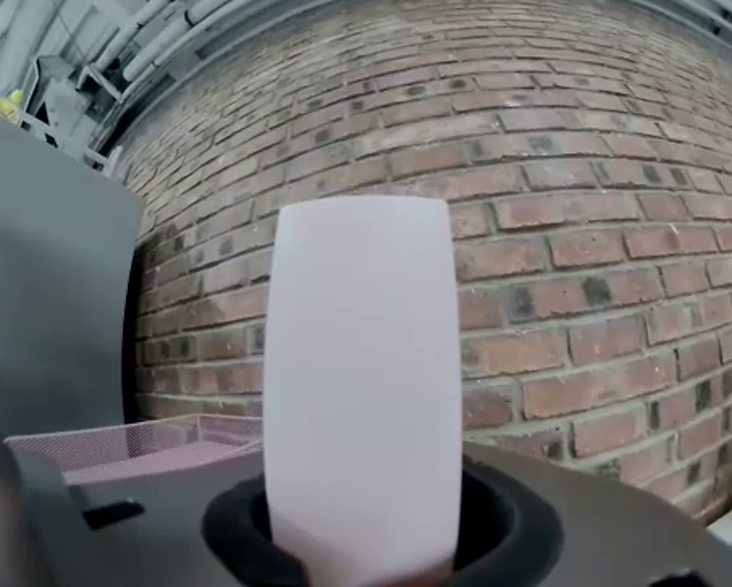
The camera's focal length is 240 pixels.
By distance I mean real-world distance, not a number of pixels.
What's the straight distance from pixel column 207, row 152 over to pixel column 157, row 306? 398 millimetres
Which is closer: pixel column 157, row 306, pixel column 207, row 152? pixel column 157, row 306
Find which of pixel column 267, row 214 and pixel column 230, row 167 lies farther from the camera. pixel column 230, row 167
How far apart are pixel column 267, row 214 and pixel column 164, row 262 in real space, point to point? 310 millimetres
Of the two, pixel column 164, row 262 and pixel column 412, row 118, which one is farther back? pixel column 164, row 262
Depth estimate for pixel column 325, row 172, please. 387 millimetres
